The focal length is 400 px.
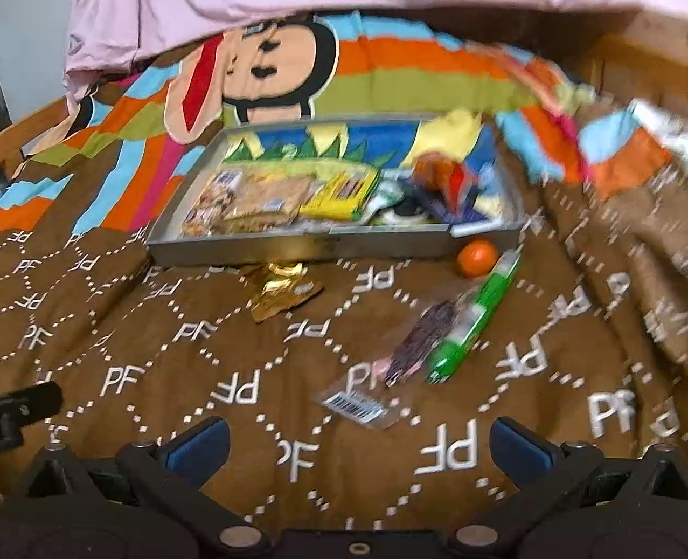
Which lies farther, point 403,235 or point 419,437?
point 403,235

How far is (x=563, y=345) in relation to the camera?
224 mm

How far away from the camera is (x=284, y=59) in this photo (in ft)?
1.91

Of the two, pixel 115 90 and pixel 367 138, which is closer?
pixel 367 138

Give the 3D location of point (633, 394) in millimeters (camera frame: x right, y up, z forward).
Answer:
(161, -60, 175)

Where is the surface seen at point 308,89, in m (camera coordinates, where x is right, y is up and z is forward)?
(-0.055, 0.288, 0.558)

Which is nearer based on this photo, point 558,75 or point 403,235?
point 403,235

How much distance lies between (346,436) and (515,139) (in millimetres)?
433

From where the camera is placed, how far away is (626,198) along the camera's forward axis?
0.33 meters

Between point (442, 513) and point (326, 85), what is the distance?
22.24 inches

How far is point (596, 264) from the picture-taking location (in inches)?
10.48

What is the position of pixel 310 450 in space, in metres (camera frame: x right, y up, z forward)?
(-0.020, -0.096, 0.212)

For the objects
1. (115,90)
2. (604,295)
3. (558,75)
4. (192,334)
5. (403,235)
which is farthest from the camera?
(115,90)

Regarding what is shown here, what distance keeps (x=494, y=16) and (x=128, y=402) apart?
0.90m

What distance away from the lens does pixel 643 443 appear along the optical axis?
151 millimetres

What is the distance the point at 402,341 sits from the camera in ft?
0.87

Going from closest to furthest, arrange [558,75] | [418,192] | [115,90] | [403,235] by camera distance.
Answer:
[403,235], [418,192], [558,75], [115,90]

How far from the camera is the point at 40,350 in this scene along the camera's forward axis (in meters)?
0.29

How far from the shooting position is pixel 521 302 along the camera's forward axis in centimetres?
27.3

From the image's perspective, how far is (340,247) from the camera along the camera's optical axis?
34.8 cm

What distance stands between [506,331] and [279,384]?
0.15 m

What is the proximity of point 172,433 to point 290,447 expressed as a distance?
82 mm

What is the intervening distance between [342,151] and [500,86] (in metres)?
0.27
